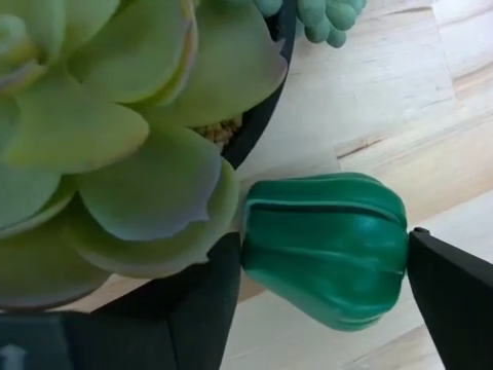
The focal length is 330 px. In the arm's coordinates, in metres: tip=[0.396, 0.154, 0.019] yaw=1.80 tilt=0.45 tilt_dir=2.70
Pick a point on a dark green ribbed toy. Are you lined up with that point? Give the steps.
Dark green ribbed toy: at (324, 247)
Going straight down, the gripper lands at: (321, 246)
Error right in the picture ≈ -0.004 m
Error up in the picture ≈ 0.002 m
Picture right, in the arm's axes = (cos(yaw), sin(yaw)) = (cos(1.80), sin(1.80)) = (-0.227, 0.974)
Picture up, in the arm's axes = (-sin(yaw), cos(yaw)) = (-0.974, -0.227)
Move = error right × picture right + error up × picture up = -0.004 × (-0.227, 0.974) + 0.002 × (-0.974, -0.227) = (-0.001, -0.004) m
New position = tip + move = (0.396, 0.154) + (-0.001, -0.004) = (0.395, 0.150) m
Length of the move = √((-0.001)² + (-0.004)²) = 0.004 m
Lined up (within 0.02 m)? 0.004 < 0.02, so yes
